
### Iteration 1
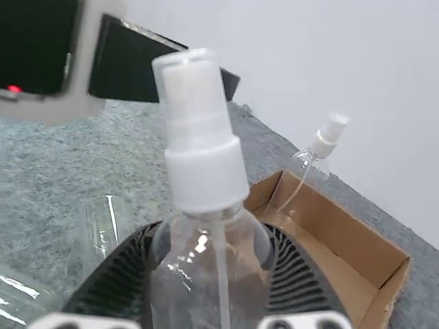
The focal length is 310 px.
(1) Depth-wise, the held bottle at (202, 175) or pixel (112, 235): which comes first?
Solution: held bottle at (202, 175)
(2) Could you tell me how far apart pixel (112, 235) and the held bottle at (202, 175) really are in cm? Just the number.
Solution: 22.7
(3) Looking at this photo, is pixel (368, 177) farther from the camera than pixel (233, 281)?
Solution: yep
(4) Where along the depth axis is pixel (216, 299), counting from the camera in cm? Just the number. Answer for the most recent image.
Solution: 9.5
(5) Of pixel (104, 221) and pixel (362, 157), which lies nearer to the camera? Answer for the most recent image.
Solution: pixel (104, 221)

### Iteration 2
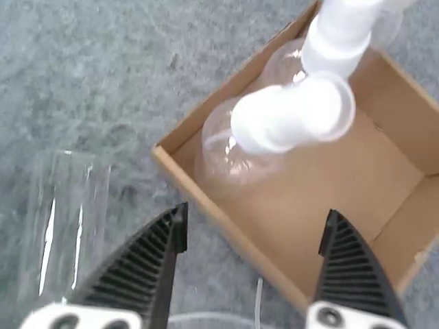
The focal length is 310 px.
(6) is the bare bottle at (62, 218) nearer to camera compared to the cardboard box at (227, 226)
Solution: nope
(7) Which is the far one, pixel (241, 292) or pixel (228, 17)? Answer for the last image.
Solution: pixel (228, 17)
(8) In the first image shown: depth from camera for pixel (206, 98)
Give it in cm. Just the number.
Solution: 8.0
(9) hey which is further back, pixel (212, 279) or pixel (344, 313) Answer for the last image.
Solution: pixel (212, 279)
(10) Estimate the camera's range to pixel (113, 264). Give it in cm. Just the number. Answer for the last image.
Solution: 9.4
